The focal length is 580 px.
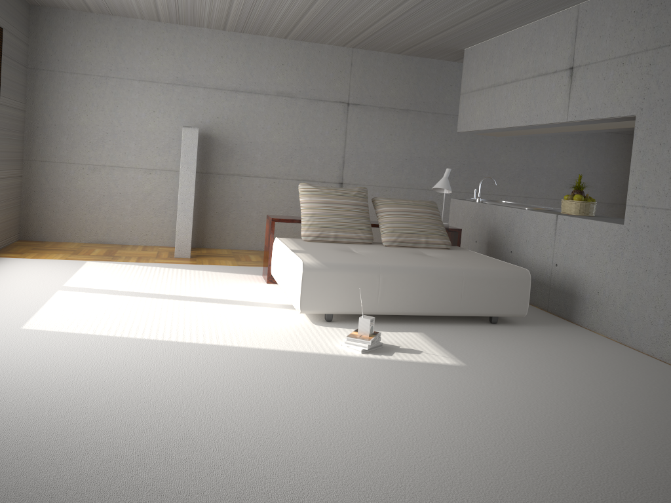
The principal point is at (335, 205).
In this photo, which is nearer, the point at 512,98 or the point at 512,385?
the point at 512,385

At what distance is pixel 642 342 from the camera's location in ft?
15.6

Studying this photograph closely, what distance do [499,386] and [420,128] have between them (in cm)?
594

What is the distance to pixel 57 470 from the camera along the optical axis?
232 centimetres

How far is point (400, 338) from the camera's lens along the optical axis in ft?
15.1

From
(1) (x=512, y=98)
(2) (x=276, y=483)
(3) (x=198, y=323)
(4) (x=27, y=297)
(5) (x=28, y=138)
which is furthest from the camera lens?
(5) (x=28, y=138)

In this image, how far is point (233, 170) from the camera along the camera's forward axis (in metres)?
8.46

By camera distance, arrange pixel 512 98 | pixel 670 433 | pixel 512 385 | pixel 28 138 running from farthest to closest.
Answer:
pixel 28 138 > pixel 512 98 > pixel 512 385 > pixel 670 433

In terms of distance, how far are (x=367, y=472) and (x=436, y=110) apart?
732 centimetres

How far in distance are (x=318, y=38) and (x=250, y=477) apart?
6.87 m

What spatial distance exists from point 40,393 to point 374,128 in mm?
6659

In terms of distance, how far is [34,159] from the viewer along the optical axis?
25.6ft

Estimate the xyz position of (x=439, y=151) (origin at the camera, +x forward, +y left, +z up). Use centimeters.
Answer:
(923, -165, 85)

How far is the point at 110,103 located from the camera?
7984mm

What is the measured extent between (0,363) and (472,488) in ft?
8.95

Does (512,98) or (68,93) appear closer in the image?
(512,98)

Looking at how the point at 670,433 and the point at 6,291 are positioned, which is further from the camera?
the point at 6,291

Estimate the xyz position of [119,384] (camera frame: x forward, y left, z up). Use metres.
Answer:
(3.23, 1.21, -1.00)

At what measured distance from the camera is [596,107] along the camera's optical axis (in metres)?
5.47

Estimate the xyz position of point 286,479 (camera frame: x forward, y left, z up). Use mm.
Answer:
(2390, 201, -1131)

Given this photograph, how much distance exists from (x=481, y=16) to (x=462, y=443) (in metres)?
5.04

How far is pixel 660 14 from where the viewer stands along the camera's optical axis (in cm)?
479

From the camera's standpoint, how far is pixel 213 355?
383 cm
